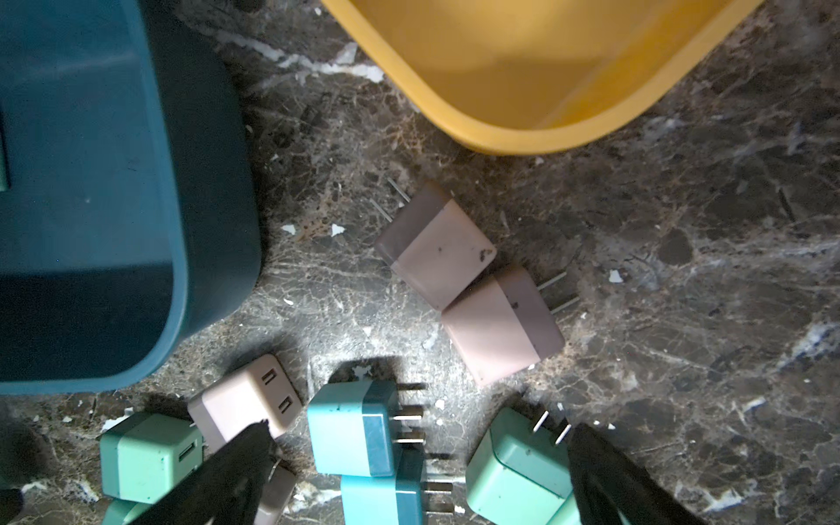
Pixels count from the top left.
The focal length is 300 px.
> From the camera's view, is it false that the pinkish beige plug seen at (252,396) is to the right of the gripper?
yes
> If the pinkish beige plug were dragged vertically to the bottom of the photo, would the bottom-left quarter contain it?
yes
